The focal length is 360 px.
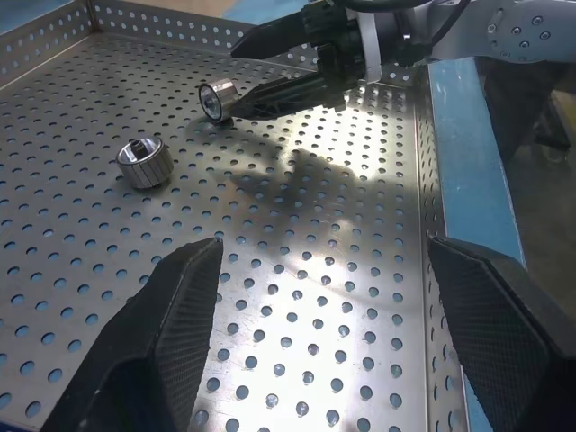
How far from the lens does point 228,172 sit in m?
0.272

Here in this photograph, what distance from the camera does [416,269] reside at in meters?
0.221

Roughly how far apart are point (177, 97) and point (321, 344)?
27.2 cm

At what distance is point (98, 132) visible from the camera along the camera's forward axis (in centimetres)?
29.5

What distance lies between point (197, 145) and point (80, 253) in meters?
0.125

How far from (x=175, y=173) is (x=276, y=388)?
17.3cm

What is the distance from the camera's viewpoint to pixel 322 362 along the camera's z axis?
0.584ft

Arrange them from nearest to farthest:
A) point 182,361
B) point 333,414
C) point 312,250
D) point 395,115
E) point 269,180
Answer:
point 182,361 → point 333,414 → point 312,250 → point 269,180 → point 395,115

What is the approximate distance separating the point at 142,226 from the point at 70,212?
5.2 cm

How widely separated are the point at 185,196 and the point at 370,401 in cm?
17.4

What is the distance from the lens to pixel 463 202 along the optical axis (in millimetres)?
251

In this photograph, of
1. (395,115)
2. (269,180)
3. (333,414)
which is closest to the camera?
(333,414)

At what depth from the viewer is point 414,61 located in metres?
0.256

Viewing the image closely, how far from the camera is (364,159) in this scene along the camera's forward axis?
29.2 cm

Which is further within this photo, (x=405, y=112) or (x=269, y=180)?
(x=405, y=112)

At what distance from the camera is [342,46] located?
23.6 cm

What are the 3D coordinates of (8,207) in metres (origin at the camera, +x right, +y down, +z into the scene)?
(-0.190, -0.008, 0.233)

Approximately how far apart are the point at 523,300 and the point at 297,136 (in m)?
0.262

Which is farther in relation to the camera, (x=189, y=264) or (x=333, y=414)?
(x=333, y=414)

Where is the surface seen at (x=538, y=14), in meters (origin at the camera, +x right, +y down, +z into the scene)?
(0.162, -0.133, 0.223)

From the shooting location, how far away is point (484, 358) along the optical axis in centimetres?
7.3

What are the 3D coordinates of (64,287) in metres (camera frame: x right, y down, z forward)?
(-0.126, 0.038, 0.194)

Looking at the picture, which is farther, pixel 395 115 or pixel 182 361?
pixel 395 115
